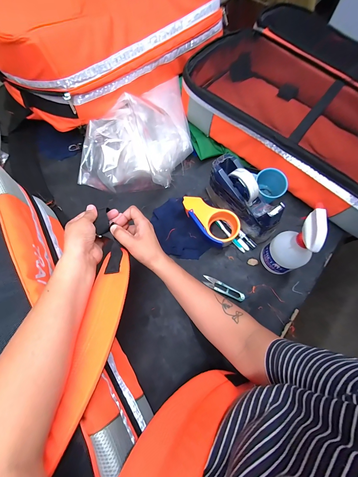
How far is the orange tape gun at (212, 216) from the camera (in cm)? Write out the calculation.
Edge pixels: (182, 203), (240, 229)
Real size ≈ 15.7 cm
Size in pixels = sqrt((240 - 182)^2 + (229 - 203)^2) = 64 px
Focal length ≈ 210 px
Distance = focal length * real size / size in pixels = 210 * 15.7 / 64 = 51.5 cm
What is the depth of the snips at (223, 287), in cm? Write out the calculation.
Edge pixels: (203, 277), (245, 298)
Real size ≈ 11.0 cm
Size in pixels = sqrt((245 - 203)^2 + (298 - 277)^2) = 47 px
Distance = focal length * real size / size in pixels = 210 * 11.0 / 47 = 49.1 cm
